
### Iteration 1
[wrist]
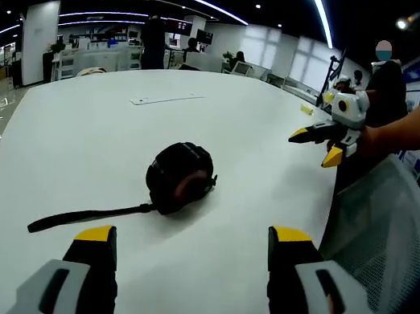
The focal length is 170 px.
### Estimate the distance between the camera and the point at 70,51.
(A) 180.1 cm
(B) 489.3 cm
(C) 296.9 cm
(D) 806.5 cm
(A) 180.1 cm

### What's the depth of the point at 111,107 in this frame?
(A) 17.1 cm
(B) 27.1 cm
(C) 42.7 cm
(C) 42.7 cm

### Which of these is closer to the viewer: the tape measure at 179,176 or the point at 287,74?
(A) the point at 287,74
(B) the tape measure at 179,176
(B) the tape measure at 179,176


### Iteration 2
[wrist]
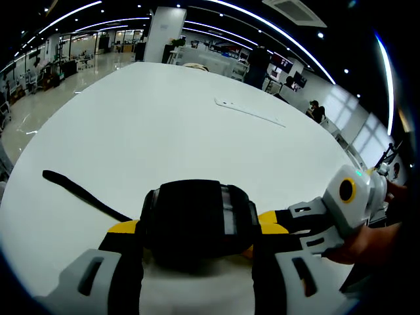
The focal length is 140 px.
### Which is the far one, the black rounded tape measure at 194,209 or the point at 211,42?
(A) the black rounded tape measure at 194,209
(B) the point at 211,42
(B) the point at 211,42

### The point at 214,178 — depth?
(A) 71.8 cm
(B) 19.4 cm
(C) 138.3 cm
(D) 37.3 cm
(B) 19.4 cm

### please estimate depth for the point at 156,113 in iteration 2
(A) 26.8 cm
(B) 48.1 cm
(A) 26.8 cm

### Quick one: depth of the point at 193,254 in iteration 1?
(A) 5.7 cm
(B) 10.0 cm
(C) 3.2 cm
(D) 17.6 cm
(D) 17.6 cm

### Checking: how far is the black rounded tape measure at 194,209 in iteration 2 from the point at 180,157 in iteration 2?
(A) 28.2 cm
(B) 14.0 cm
(B) 14.0 cm

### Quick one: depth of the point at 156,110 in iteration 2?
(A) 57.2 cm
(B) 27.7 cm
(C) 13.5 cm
(B) 27.7 cm

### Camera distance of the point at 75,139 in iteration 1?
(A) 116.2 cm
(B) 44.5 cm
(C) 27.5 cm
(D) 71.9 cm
(C) 27.5 cm

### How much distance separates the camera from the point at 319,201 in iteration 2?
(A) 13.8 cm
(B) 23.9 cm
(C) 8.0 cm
(A) 13.8 cm

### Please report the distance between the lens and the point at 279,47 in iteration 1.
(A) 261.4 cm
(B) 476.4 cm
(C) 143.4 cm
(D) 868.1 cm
(B) 476.4 cm

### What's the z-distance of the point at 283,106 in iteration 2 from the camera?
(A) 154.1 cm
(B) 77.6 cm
(B) 77.6 cm

